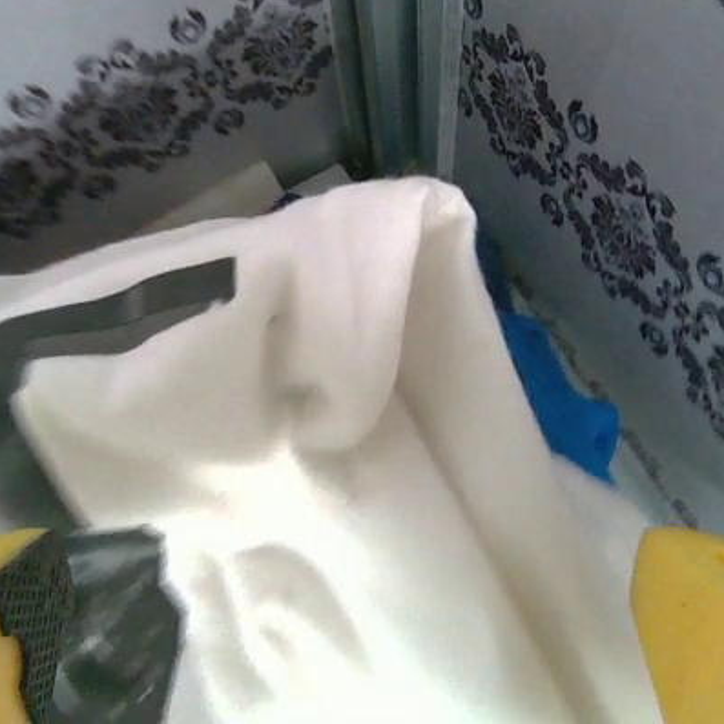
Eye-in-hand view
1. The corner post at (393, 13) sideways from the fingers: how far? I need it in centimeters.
1.6 cm to the right
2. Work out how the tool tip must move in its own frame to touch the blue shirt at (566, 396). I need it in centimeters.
7.1 cm to the right; 5.8 cm down; 12.5 cm forward
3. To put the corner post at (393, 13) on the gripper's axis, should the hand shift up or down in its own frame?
up
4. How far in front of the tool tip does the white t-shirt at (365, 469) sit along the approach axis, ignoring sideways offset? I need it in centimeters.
2.5 cm
